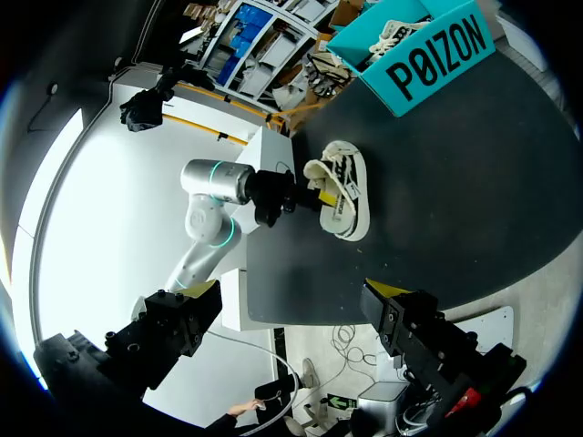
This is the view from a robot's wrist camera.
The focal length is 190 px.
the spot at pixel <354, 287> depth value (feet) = 1.2
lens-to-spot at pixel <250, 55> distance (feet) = 5.4
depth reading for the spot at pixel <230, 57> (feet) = 5.1
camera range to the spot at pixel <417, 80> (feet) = 0.9
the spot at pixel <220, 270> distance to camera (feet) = 5.1
